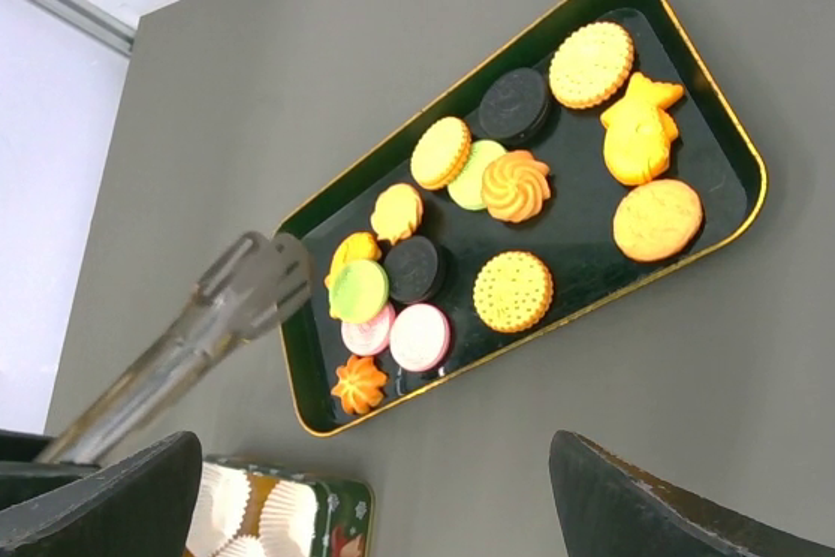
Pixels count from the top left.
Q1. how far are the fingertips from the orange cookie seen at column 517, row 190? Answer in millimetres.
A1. 241 millimetres

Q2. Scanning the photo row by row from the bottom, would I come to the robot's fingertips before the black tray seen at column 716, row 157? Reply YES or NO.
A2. YES

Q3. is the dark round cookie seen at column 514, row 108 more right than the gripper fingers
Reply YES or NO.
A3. YES

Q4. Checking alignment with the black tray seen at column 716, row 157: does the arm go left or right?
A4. Right

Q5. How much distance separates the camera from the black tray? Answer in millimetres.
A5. 294 millimetres

